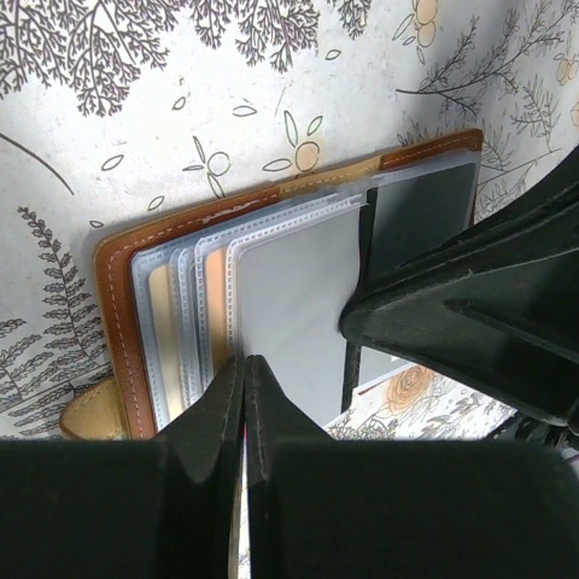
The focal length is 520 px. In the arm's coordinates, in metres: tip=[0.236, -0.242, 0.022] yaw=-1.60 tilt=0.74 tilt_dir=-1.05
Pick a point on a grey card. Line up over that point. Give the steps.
Grey card: at (298, 272)
Going straight down, the gripper lands at: (213, 334)
Error right in the image: about 0.024 m
Error up in the image: about 0.019 m
Image right, in the arm's axes = (cos(yaw), sin(yaw)) = (cos(-1.60), sin(-1.60)) = (-0.029, -1.000)
Image up, in the arm's axes = (-sin(yaw), cos(yaw)) = (1.000, -0.029)
Move = error right * image right + error up * image up = 0.024 * (-0.029, -1.000) + 0.019 * (1.000, -0.029) = (0.018, -0.025) m
Goal = tip + move = (0.236, -0.242) + (0.018, -0.025) = (0.254, -0.267) m
Length of the move = sqrt(0.018^2 + (-0.025)^2) = 0.031 m
Lined up to begin with (within 0.02 m)? 0.031 >= 0.02, so no
